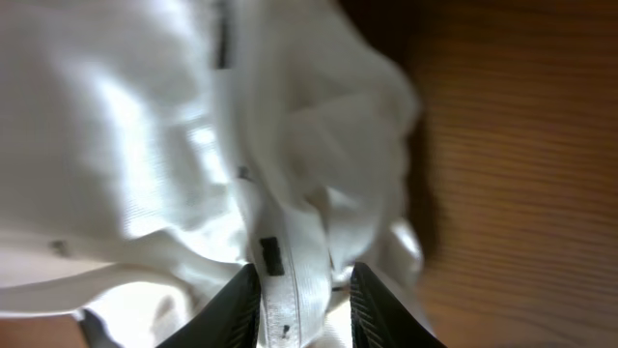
- Given the spot at (569, 255) and the spot at (436, 47), return the one farther from the camera.
- The spot at (569, 255)
- Which has the larger distance to the camera, the spot at (595, 37) or the spot at (510, 314)?
- The spot at (510, 314)
- Given the spot at (423, 224) and the spot at (369, 78), return the one closer to the camera.
- The spot at (369, 78)
- Let me know the depth of the spot at (401, 323).
- Approx. 2.4 in
